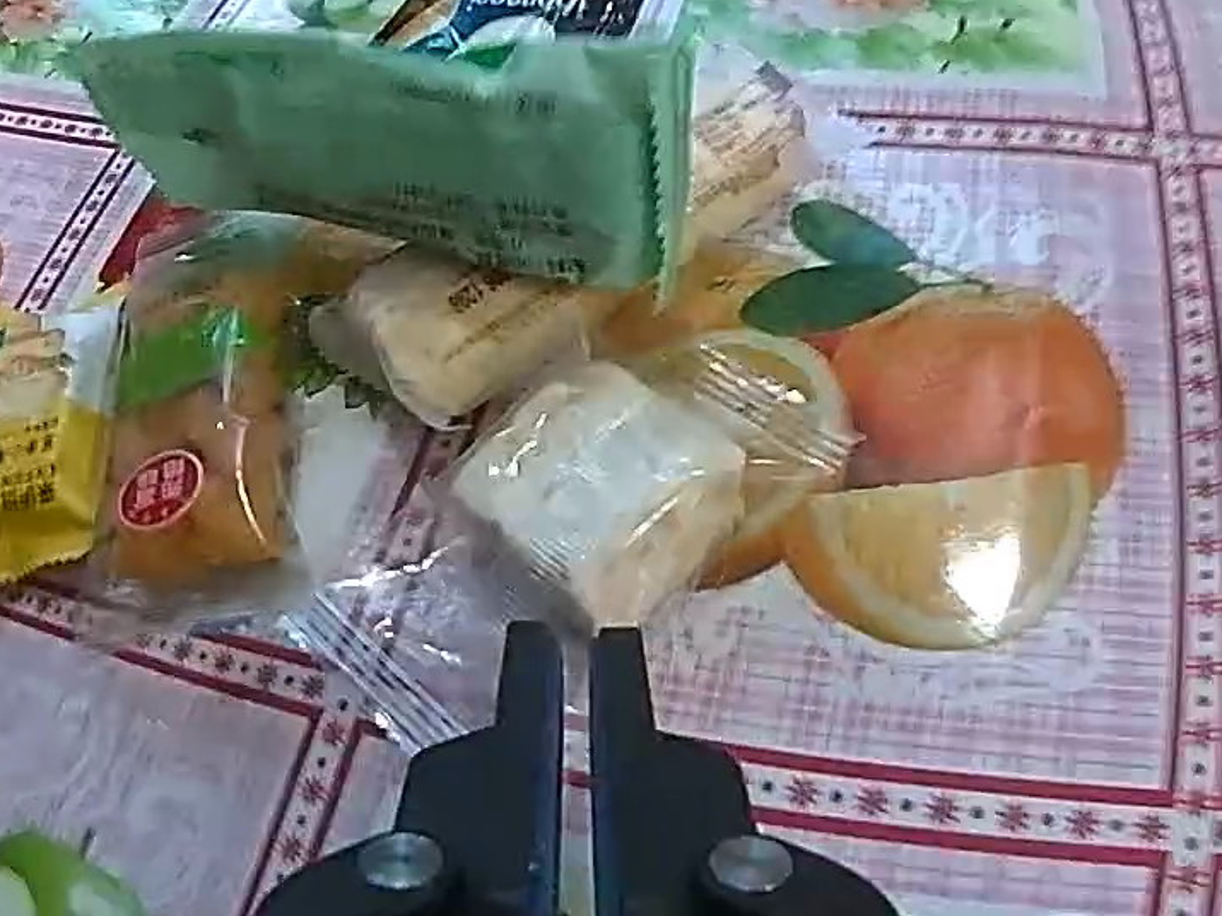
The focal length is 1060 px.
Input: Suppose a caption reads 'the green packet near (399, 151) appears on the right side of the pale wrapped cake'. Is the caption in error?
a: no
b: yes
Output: b
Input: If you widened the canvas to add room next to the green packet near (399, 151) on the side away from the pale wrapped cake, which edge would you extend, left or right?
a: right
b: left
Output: b
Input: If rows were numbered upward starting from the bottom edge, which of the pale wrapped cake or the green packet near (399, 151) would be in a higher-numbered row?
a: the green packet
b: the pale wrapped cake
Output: a
